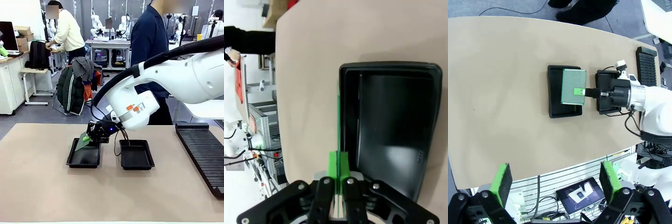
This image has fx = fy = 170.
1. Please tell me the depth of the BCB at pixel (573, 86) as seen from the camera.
About 21.8 inches.
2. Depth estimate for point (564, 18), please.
About 56.4 inches.
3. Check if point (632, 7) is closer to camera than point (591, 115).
No.
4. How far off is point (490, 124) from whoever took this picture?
About 20.4 inches.
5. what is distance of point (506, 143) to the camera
About 21.6 inches.
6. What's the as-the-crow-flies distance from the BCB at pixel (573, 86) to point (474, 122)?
About 13.7 inches.
